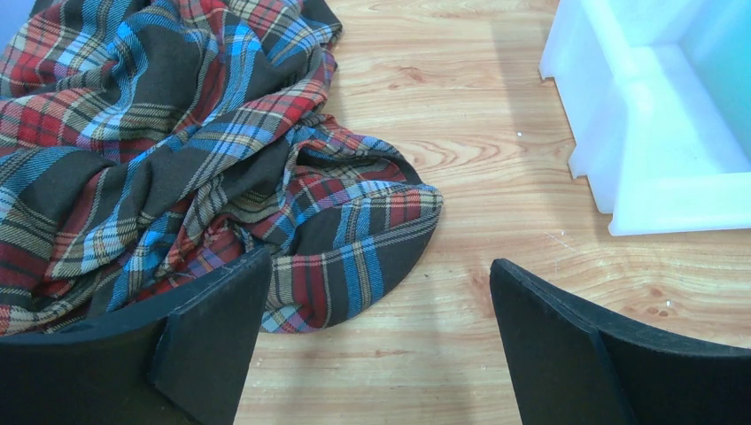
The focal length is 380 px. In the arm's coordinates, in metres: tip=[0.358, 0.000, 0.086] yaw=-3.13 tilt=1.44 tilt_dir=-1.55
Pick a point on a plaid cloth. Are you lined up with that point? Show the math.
Plaid cloth: pixel (177, 142)
Spot straight below the gripper: (395, 320)
Error right in the picture ≈ -0.107 m
Error up in the picture ≈ 0.071 m
Picture right, in the arm's axes = (cos(yaw), sin(yaw)) = (cos(-3.13), sin(-3.13)) = (-1.000, -0.012)
Picture up, in the arm's axes = (-sin(yaw), cos(yaw)) = (0.012, -1.000)
Move = error right × picture right + error up × picture up = -0.107 × (-1.000, -0.012) + 0.071 × (0.012, -1.000) = (0.108, -0.070) m
Goal = tip + move = (0.358, 0.000) + (0.108, -0.070) = (0.466, -0.070) m
Distance to move = √(0.108² + (-0.070)²) = 0.129 m
Lined up (within 0.02 m)? 0.129 ≥ 0.02, so no
